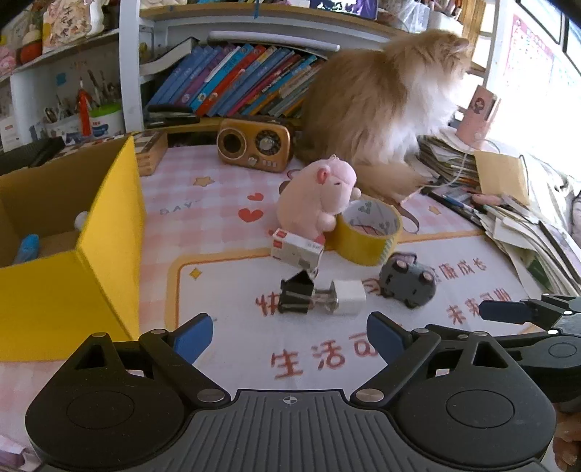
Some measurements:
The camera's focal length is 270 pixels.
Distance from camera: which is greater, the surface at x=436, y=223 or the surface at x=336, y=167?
surface at x=436, y=223

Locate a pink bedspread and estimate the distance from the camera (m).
Not in view

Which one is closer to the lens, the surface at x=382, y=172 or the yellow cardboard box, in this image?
yellow cardboard box

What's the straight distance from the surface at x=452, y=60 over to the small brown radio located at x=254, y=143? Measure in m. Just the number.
0.380

